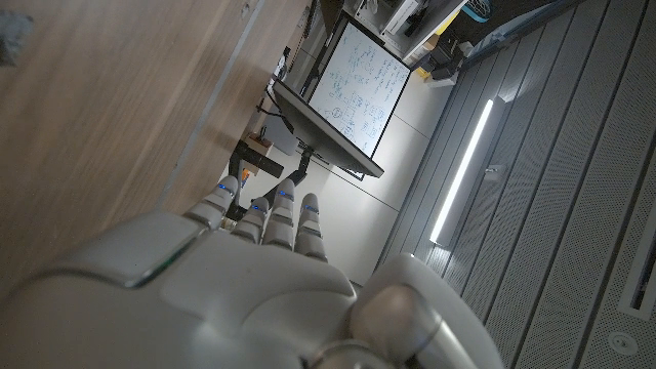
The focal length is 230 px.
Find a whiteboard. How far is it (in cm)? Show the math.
Position in the image: (354, 98)
Endpoints: (323, 72), (394, 106)
Size in the image = √((394 − 323)² + (106 − 72)²) = 79 px
Physical size ≈ 76.6 cm
Distance from the camera = focal length × physical size ÷ size in the image = 230 × 76.6 ÷ 79 = 223.0 cm
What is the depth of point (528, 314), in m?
1.183
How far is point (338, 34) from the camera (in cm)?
215.2
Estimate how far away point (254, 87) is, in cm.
45.0
